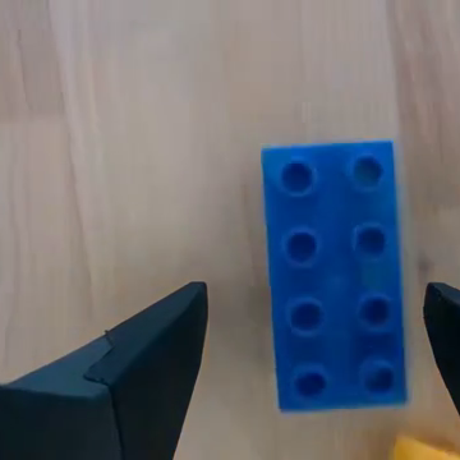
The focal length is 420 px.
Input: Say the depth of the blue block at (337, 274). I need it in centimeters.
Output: 9.7 centimeters
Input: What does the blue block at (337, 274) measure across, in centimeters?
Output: 3.2 centimeters
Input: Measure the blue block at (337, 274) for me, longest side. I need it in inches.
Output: 2.5 inches
